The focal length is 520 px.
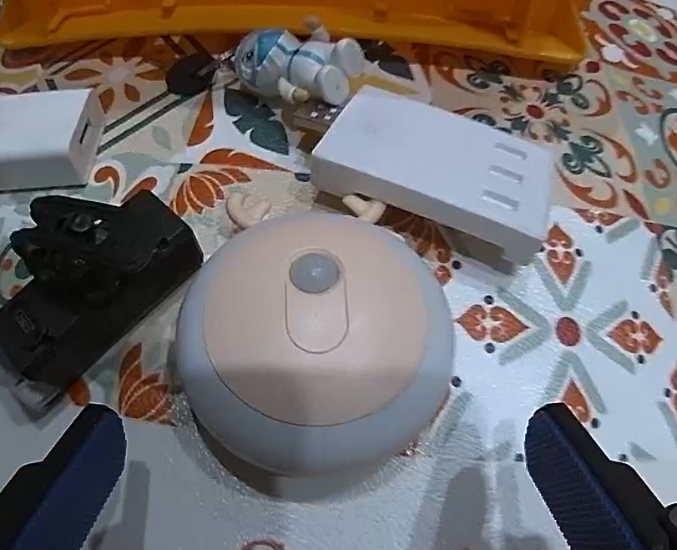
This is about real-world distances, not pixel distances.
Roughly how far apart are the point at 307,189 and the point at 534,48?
0.397 ft

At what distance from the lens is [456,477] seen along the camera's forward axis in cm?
13.3

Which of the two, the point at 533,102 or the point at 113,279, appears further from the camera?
the point at 533,102

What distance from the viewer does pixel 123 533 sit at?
12.1 centimetres

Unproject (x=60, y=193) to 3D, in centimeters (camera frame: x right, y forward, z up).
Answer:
(-10.4, 17.2, 3.1)

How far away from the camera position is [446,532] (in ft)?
0.41

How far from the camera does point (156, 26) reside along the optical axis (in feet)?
0.65

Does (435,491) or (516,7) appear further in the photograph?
(516,7)

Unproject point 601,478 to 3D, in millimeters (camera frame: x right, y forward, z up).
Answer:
(48, 80, -37)

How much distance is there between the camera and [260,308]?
118 mm

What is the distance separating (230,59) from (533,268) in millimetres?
153

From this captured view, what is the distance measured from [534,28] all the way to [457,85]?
0.161 feet

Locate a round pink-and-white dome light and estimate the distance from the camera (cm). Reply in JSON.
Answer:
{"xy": [315, 335], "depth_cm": 11.5}

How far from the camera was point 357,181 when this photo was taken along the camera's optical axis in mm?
157

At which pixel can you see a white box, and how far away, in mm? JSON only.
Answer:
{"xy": [433, 177], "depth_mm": 154}

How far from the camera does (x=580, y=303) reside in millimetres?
160

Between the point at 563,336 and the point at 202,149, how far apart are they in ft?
0.47

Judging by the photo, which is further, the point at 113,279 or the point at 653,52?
the point at 653,52

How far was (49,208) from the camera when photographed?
11.6 cm
